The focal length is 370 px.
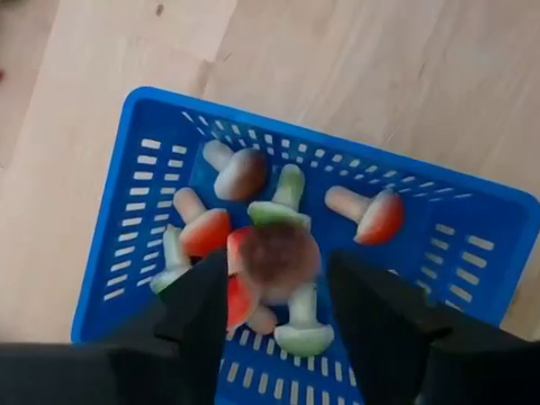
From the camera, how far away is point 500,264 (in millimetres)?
135

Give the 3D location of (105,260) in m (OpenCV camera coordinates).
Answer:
(-0.067, 0.024, 0.143)

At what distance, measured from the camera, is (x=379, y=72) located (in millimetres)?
183

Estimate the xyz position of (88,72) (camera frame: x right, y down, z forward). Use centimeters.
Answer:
(-9.9, -7.1, 19.1)

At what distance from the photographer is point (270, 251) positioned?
0.539 ft

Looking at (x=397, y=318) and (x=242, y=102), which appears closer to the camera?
(x=397, y=318)

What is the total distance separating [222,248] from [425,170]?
94mm

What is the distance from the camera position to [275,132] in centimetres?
13.2

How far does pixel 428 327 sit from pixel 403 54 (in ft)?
0.509

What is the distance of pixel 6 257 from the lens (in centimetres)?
20.1

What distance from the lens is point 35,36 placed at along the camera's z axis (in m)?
0.191

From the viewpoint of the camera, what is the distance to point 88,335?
143mm

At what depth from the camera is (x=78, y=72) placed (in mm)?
191

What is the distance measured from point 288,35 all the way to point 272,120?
0.077 m

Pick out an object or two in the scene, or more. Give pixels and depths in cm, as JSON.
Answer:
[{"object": "blue tray", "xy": [132, 214], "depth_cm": 15.2}]

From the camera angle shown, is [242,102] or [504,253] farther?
[242,102]

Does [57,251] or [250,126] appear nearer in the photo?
[250,126]

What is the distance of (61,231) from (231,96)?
0.122 m
